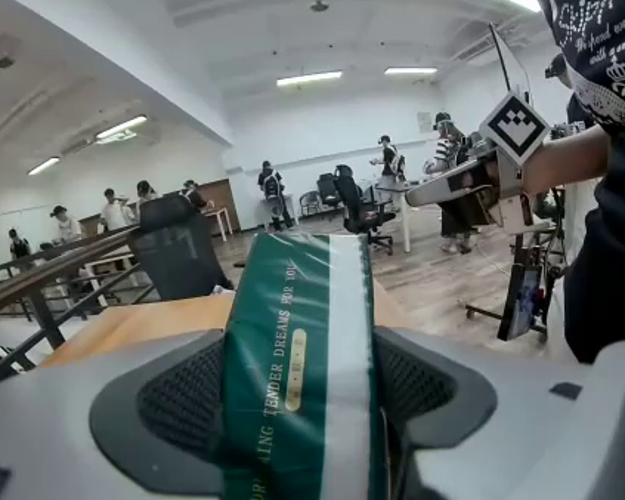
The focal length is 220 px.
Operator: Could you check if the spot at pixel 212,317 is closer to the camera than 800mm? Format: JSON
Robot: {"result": true}
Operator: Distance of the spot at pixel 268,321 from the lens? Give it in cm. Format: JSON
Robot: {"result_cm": 9.7}
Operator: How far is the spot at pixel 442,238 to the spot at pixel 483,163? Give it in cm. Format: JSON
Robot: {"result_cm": 301.9}
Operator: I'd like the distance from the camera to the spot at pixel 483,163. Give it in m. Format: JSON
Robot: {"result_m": 0.218}
